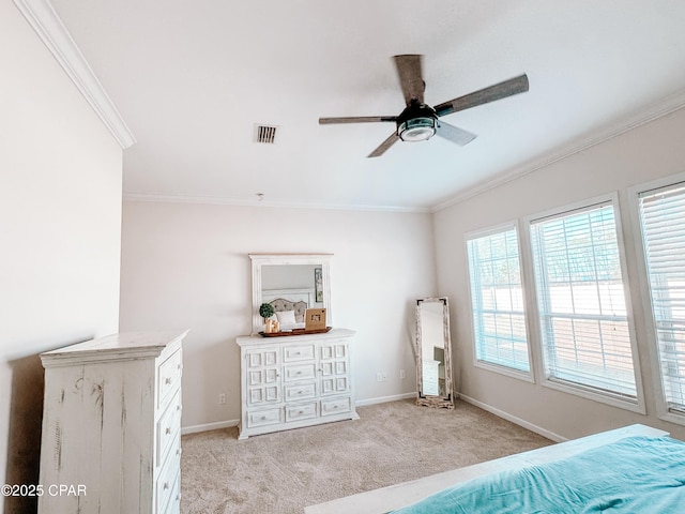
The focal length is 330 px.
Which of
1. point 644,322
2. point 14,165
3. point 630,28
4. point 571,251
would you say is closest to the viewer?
point 14,165

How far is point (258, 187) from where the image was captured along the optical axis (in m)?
3.72

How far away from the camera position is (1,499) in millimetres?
1172

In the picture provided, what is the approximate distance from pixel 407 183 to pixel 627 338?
2476 millimetres

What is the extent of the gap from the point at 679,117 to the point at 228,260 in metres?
4.27

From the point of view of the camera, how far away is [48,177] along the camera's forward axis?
1.47 meters

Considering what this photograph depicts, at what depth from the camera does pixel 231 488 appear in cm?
258

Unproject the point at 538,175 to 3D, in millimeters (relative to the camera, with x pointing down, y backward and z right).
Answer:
(-830, -3305, 1991)

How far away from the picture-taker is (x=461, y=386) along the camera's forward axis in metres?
4.44

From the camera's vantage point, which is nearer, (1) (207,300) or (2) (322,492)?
(2) (322,492)

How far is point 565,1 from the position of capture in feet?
4.69

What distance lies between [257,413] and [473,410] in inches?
102

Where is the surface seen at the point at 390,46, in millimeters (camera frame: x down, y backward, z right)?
(-1067, -1653, 242)

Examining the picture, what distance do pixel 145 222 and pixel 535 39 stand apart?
13.0 feet

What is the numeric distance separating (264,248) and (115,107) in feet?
7.67

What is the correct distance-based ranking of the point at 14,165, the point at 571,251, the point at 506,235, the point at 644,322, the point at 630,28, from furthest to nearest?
the point at 506,235
the point at 571,251
the point at 644,322
the point at 630,28
the point at 14,165

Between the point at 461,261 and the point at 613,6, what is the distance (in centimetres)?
324

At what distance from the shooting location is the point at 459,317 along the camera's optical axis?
4480mm

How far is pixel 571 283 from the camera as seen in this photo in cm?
305

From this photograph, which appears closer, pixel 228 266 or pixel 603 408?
pixel 603 408

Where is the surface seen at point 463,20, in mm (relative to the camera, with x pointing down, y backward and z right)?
(-1094, -1511, 563)

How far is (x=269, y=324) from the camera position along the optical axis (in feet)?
12.7

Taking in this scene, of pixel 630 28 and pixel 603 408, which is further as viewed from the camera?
pixel 603 408
